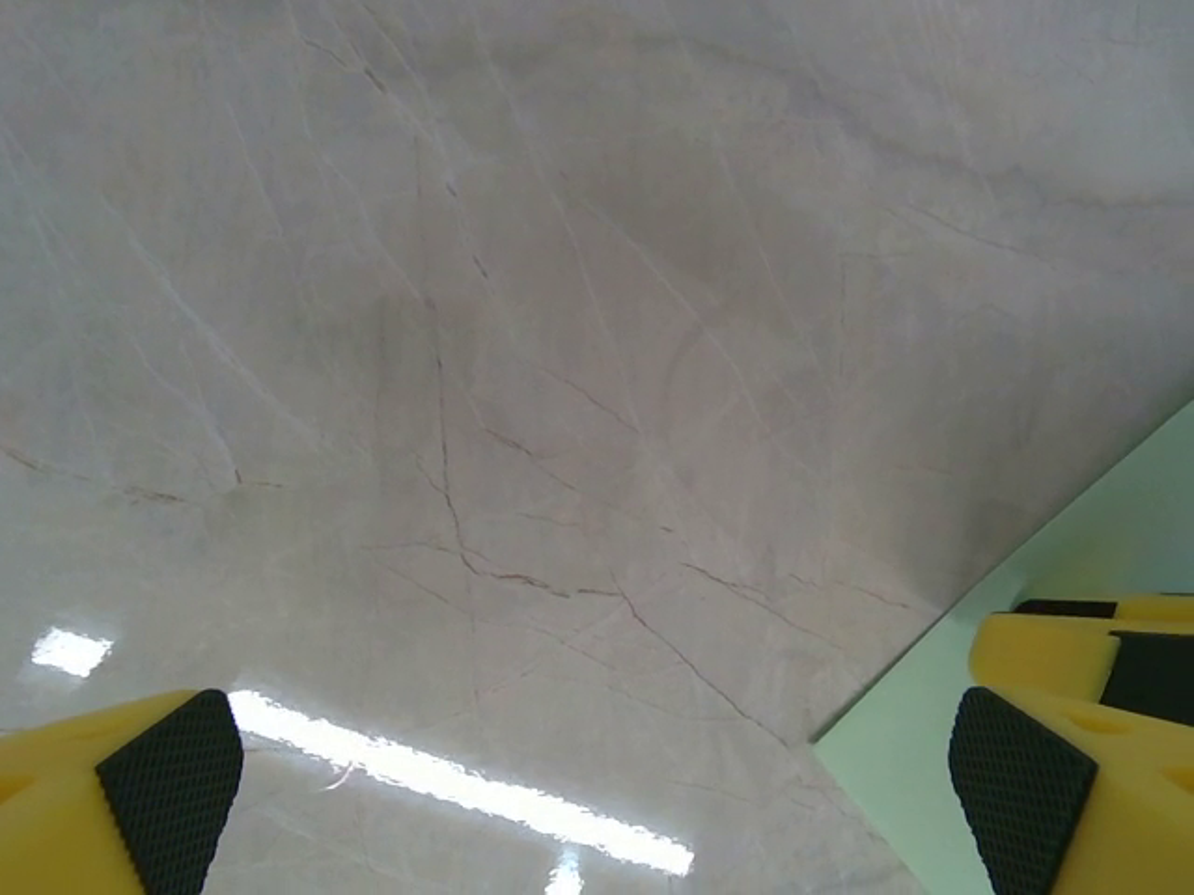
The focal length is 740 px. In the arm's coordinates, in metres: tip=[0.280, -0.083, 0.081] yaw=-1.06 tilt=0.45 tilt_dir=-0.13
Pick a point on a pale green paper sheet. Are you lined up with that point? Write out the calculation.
Pale green paper sheet: pixel (1122, 539)
Going straight down, the gripper lands at: (503, 588)
Error right in the image ≈ 0.167 m
Error up in the image ≈ 0.000 m
Image right, in the arm's axes = (cos(yaw), sin(yaw)) = (cos(-1.06), sin(-1.06)) = (0.489, -0.872)
Image up, in the arm's axes = (-sin(yaw), cos(yaw)) = (0.872, 0.489)
Move = error right × image right + error up × image up = 0.167 × (0.489, -0.872) + 0.000 × (0.872, 0.489) = (0.082, -0.146) m
Target = tip + move = (0.280, -0.083) + (0.082, -0.146) = (0.362, -0.229) m
Distance to move = √(0.082² + (-0.146)²) = 0.167 m
Lined up (within 0.02 m)? 0.167 ≥ 0.02, so no
